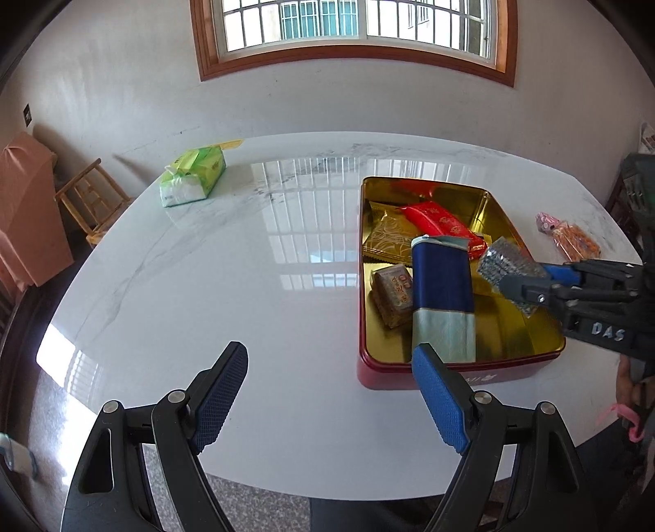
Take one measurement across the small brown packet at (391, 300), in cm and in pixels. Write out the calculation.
True size ~ 5.7 cm
Edge pixels: (390, 265), (392, 329)
Size in pixels = sqrt((392 - 390)**2 + (329 - 265)**2) = 64 px
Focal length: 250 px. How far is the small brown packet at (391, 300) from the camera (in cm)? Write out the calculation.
Depth = focal length * true size / size in pixels = 250 * 5.7 / 64 = 22.3 cm
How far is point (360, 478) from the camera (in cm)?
13.2
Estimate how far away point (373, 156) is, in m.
0.456
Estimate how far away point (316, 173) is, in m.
0.413
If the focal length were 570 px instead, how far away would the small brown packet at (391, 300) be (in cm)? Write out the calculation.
Depth = focal length * true size / size in pixels = 570 * 5.7 / 64 = 50.8 cm
